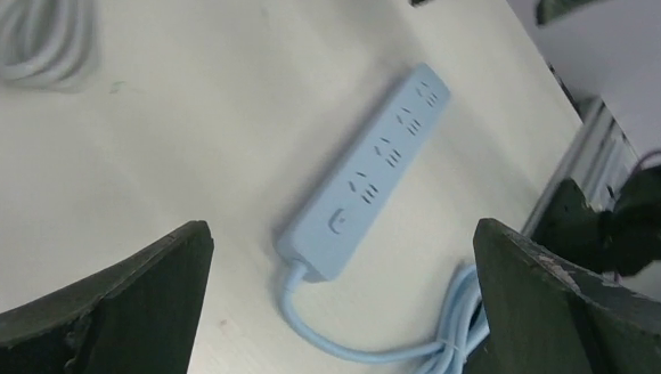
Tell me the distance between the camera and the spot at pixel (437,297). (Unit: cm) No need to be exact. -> 41 cm
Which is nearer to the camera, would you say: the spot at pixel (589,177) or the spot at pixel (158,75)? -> the spot at pixel (158,75)
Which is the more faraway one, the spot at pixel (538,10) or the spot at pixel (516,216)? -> the spot at pixel (516,216)
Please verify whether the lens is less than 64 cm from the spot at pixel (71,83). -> yes
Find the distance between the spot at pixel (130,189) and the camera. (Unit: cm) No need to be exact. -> 30 cm
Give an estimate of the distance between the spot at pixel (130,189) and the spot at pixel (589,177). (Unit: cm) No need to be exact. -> 56 cm
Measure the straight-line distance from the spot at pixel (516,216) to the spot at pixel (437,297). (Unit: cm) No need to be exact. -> 15 cm
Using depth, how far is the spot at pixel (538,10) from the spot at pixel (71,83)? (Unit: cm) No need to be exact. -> 25 cm
